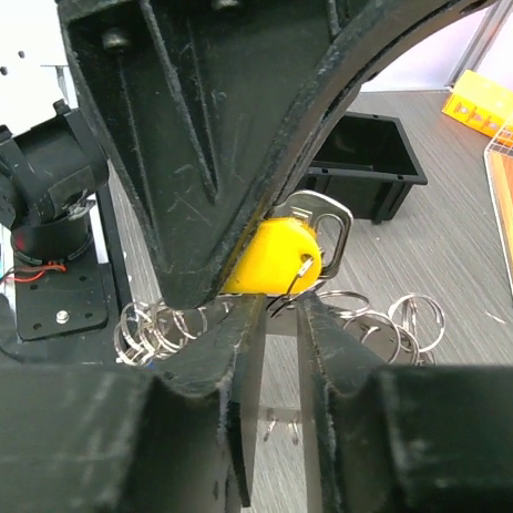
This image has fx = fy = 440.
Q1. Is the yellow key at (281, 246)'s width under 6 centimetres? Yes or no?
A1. yes

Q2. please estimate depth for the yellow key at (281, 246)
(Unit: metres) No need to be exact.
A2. approximately 0.12 metres

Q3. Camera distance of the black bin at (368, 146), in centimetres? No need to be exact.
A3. approximately 57 centimetres

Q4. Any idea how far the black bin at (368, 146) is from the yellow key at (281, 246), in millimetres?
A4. approximately 486 millimetres

